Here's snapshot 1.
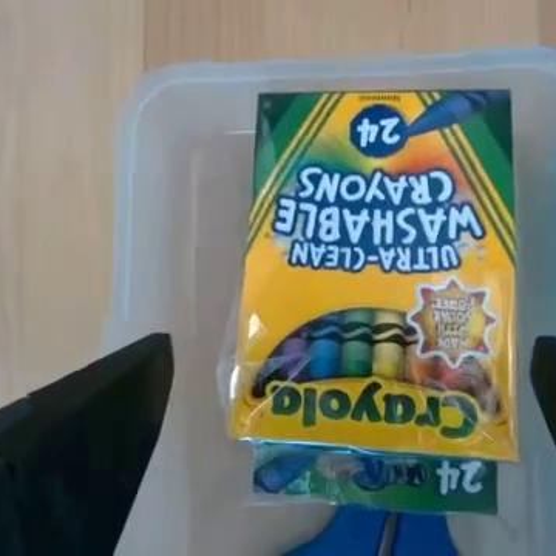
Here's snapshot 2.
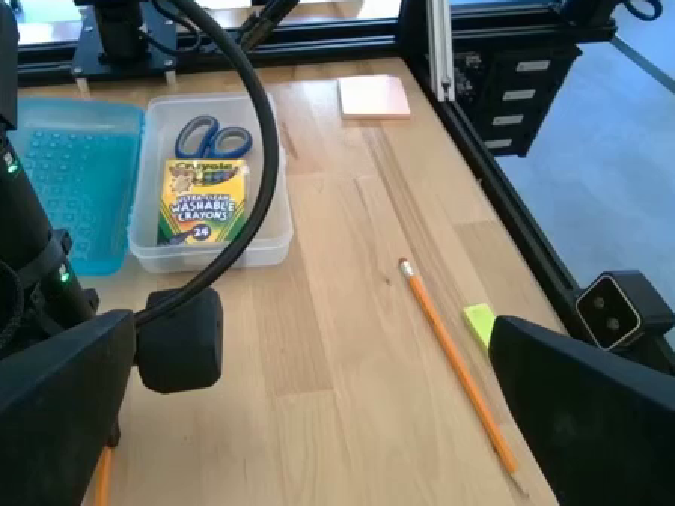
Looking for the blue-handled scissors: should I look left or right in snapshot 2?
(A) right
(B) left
B
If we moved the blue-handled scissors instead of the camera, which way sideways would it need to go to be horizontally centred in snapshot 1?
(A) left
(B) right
A
